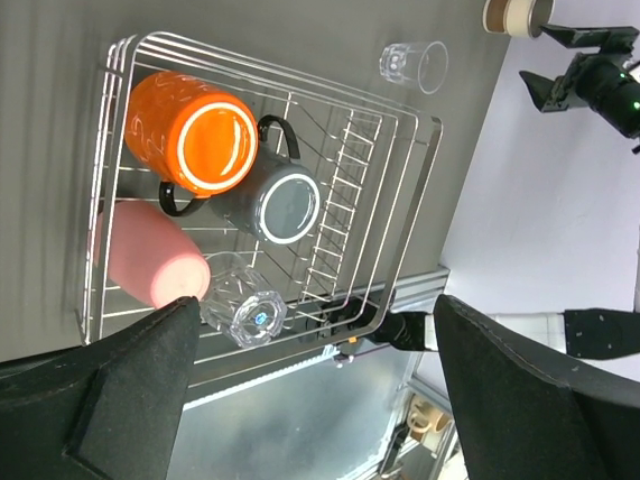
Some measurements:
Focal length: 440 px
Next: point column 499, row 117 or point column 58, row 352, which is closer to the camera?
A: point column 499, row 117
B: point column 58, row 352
B: point column 58, row 352
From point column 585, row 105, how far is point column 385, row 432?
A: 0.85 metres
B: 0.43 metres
A: 0.85 metres
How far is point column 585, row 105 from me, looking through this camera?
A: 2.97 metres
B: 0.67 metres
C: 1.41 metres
B: 0.67 metres
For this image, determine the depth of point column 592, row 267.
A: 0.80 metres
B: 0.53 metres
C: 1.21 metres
A: 0.80 metres
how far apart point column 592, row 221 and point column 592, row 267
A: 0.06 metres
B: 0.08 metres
B: 0.08 metres
